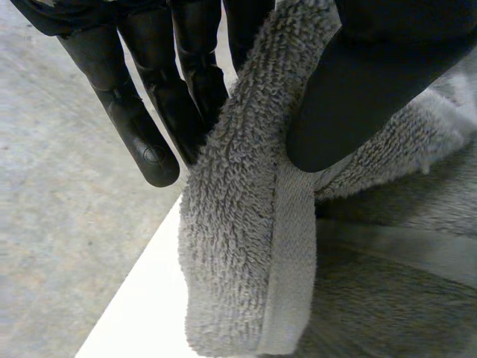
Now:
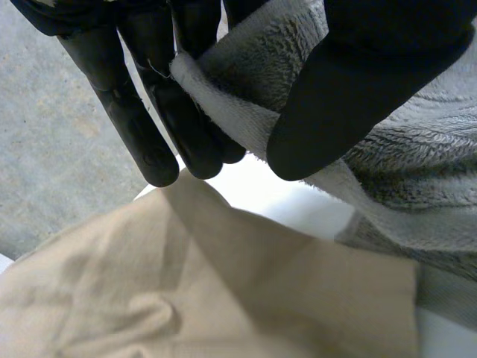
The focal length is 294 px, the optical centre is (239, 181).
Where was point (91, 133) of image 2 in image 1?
[36, 283]
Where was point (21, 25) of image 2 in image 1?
out of view
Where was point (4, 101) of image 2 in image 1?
out of view
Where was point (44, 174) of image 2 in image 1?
out of view
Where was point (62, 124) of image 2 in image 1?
[5, 283]
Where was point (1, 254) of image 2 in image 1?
out of view
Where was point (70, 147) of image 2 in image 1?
[15, 303]
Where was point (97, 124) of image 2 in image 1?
[41, 273]
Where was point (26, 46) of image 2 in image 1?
out of view
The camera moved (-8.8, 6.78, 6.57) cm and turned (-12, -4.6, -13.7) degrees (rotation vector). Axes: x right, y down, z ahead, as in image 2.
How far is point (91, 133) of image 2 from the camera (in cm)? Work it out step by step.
Same point in image 1: (36, 283)
Lens distortion: small
Without the rotation = (36, 283) rotated by (12, 4.6, 13.7) degrees = (65, 172)
Disparity in y = 172 − 133 = 39 px
Pixels from centre = 172 − 181 = -9 px
Depth = (focal length × move down − pixels from centre × move ahead) / disparity = (294 × 6.78 − (-9) × 6.57) / 39 = (1993.32 − (-59.13)) / 39 = 2052.45 / 39 = 52.6 cm
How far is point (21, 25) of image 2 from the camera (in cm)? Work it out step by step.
Same point in image 1: out of view, so can't triangulate
Depth by eye ≈ 44.5 cm
